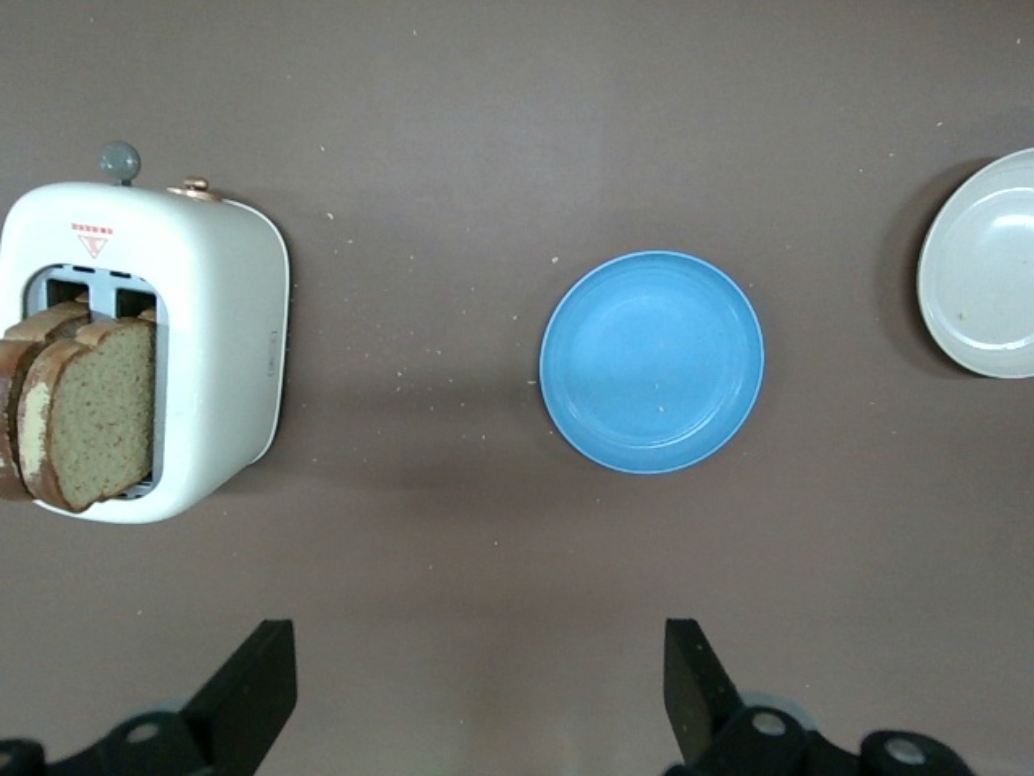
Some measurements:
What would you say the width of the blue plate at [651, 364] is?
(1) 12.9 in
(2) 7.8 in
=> 2
